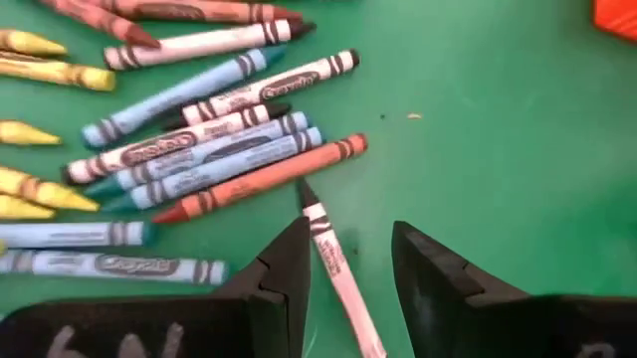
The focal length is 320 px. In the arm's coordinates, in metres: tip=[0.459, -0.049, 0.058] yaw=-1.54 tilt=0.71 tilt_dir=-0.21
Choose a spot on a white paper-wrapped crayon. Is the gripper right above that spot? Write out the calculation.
White paper-wrapped crayon: pixel (338, 268)
Going straight down, the gripper lands at: (333, 244)
Gap right in the picture ~ 0.002 m
Gap up in the picture ~ -0.009 m
Picture right, in the arm's axes = (cos(yaw), sin(yaw)) = (cos(-1.54), sin(-1.54)) = (0.031, -1.000)
Picture up, in the arm's axes = (-sin(yaw), cos(yaw)) = (1.000, 0.031)
Move = gap right * picture right + gap up * picture up = 0.002 * (0.031, -1.000) + (-0.009) * (1.000, 0.031) = (-0.009, -0.002) m
Target = tip + move = (0.459, -0.049) + (-0.009, -0.002) = (0.450, -0.051) m
Distance to move = sqrt((-0.009)**2 + (-0.002)**2) = 0.009 m
Lined up (within 0.02 m)? 0.009 < 0.02, so yes
